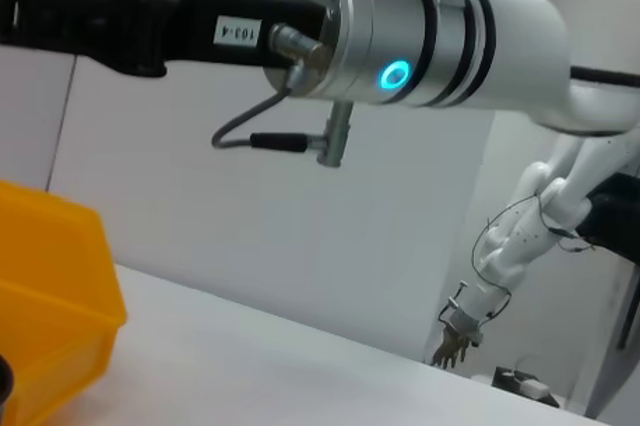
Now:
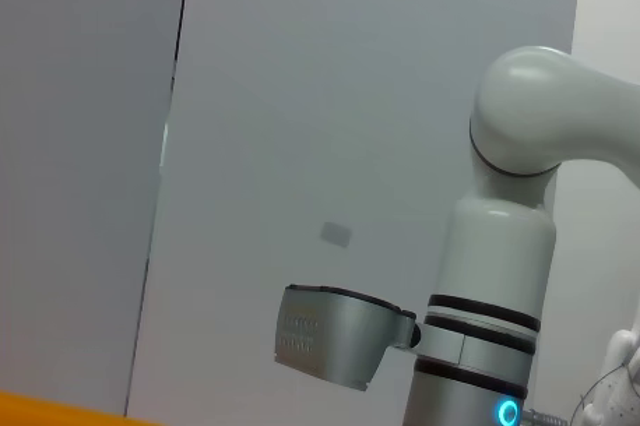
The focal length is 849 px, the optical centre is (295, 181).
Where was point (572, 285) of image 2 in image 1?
[499, 114]
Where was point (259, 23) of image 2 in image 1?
out of view
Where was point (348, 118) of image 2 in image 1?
out of view
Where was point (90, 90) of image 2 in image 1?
out of view
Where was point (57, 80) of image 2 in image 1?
out of view
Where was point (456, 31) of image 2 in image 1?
out of view
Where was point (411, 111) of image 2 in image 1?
out of view
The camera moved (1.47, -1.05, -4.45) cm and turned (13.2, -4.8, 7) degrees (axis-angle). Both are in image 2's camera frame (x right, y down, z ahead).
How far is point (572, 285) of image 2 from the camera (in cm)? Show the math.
Match in image 1: (499, 114)
Lens distortion: small
With the camera's turn undone = (499, 114) rotated by (-13.2, 4.8, -7) degrees = (579, 281)
Parallax in x = 579 - 572 = 7 px, too small to triangulate
Depth by eye: about 245.1 cm
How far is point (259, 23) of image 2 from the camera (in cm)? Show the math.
Match in image 1: out of view, so can't triangulate
Depth by eye: about 88.2 cm
